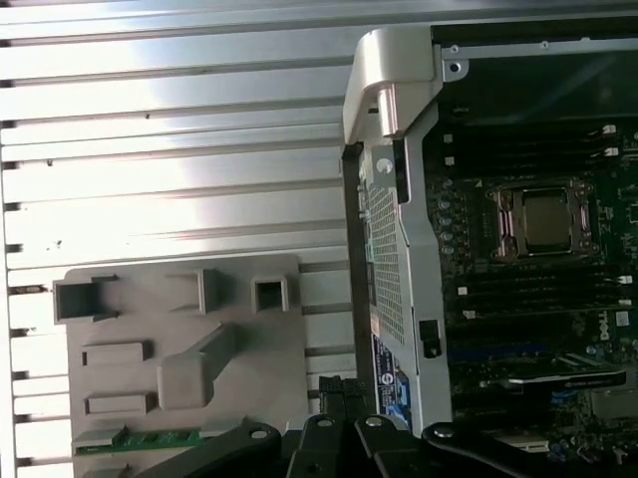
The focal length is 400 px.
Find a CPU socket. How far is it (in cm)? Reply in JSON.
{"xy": [543, 218], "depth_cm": 35.6}
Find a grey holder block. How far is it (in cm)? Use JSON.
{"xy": [186, 373], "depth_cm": 22.6}
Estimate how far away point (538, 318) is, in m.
0.359
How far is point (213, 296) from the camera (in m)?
0.354
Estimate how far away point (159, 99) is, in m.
0.378
